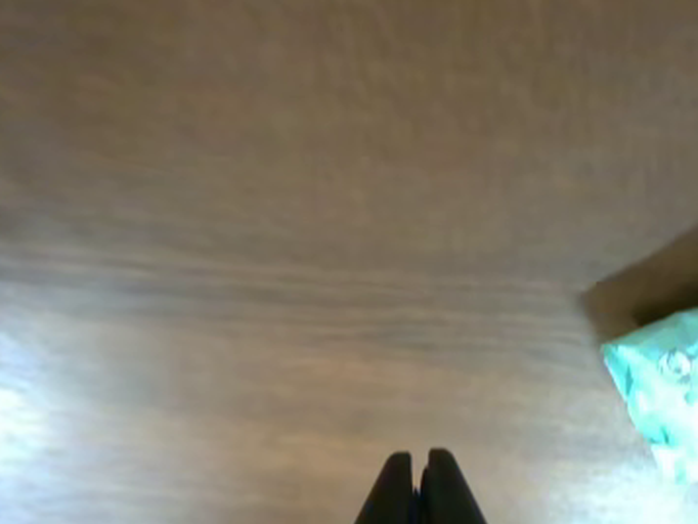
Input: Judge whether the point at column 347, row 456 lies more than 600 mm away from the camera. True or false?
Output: false
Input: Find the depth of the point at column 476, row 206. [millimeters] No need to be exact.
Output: ~248 mm
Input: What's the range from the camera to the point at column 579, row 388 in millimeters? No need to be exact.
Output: ~275 mm
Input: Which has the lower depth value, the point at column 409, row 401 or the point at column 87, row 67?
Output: the point at column 87, row 67
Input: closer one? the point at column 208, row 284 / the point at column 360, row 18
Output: the point at column 360, row 18
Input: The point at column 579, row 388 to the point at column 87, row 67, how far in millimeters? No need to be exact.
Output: ~239 mm
